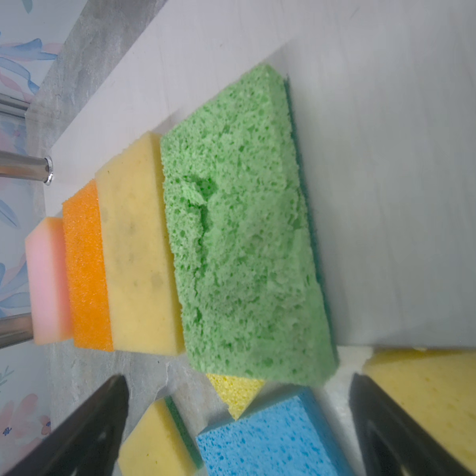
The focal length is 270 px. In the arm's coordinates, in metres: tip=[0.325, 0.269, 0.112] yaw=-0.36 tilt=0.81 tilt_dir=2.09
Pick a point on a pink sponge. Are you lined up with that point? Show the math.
Pink sponge: at (46, 246)
Spot straight below the gripper: (272, 371)
Error right in the image ≈ -0.225 m
Error up in the image ≈ 0.045 m
Image right, in the arm's axes = (cos(yaw), sin(yaw)) = (cos(-0.36), sin(-0.36)) = (0.936, -0.352)
Image up, in the arm's axes = (-sin(yaw), cos(yaw)) = (0.352, 0.936)
Move = error right × image right + error up × image up = -0.225 × (0.936, -0.352) + 0.045 × (0.352, 0.936) = (-0.195, 0.121) m
Goal = tip + move = (0.325, 0.269) + (-0.195, 0.121) = (0.130, 0.390) m
Distance to move = √((-0.195)² + 0.121²) = 0.229 m
Lined up (within 0.02 m)? 0.229 ≥ 0.02, so no
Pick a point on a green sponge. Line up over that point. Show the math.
Green sponge: at (255, 321)
Spot straight below the gripper: (272, 371)
Error right in the image ≈ -0.009 m
Error up in the image ≈ 0.018 m
Image right, in the arm's axes = (cos(yaw), sin(yaw)) = (cos(-0.36), sin(-0.36)) = (0.936, -0.352)
Image up, in the arm's axes = (-sin(yaw), cos(yaw)) = (0.352, 0.936)
Move = error right × image right + error up × image up = -0.009 × (0.936, -0.352) + 0.018 × (0.352, 0.936) = (-0.002, 0.020) m
Goal = tip + move = (0.325, 0.269) + (-0.002, 0.020) = (0.323, 0.289) m
Distance to move = √((-0.002)² + 0.020²) = 0.02010 m
Lined up to begin with (within 0.02 m)? 0.02010 ≥ 0.02, so no
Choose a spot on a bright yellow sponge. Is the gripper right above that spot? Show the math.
Bright yellow sponge: at (236, 389)
Spot straight below the gripper: (272, 371)
Error right in the image ≈ -0.076 m
Error up in the image ≈ -0.056 m
Image right, in the arm's axes = (cos(yaw), sin(yaw)) = (cos(-0.36), sin(-0.36)) = (0.936, -0.352)
Image up, in the arm's axes = (-sin(yaw), cos(yaw)) = (0.352, 0.936)
Move = error right × image right + error up × image up = -0.076 × (0.936, -0.352) + (-0.056) × (0.352, 0.936) = (-0.091, -0.026) m
Goal = tip + move = (0.325, 0.269) + (-0.091, -0.026) = (0.234, 0.243) m
Distance to move = √((-0.091)² + (-0.026)²) = 0.095 m
Lined up (within 0.02 m)? 0.095 ≥ 0.02, so no
